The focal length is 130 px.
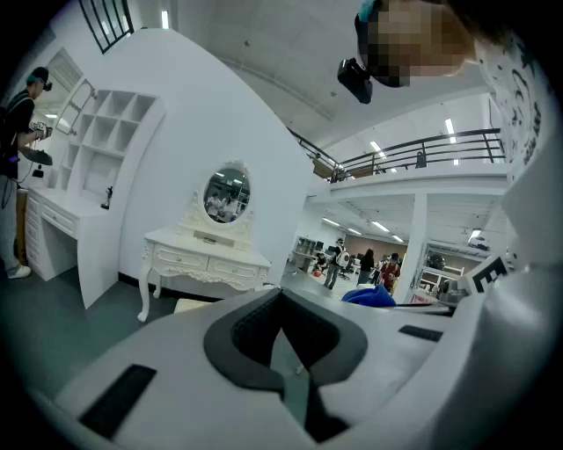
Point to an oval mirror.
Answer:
(227,196)

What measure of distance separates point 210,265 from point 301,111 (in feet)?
19.31

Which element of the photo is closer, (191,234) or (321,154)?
(191,234)

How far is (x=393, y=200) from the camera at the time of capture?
258.6cm

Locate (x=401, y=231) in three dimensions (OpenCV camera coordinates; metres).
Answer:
(5.178, 0.279, 4.550)

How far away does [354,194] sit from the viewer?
3.02m

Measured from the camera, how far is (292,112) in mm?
4355

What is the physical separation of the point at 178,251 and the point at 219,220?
542 millimetres

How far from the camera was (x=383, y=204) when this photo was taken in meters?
3.09

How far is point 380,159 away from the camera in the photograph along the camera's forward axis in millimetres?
2764

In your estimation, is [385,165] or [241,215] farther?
[385,165]

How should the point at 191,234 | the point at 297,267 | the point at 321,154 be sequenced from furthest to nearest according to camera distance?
the point at 297,267 > the point at 321,154 > the point at 191,234

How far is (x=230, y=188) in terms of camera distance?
1.26m

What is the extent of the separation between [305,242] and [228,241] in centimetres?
395.8

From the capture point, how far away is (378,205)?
10.909 ft

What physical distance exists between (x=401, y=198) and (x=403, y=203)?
653mm

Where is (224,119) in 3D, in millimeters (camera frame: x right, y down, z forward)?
(-588, -1108, 1121)

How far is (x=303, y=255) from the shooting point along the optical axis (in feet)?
15.51
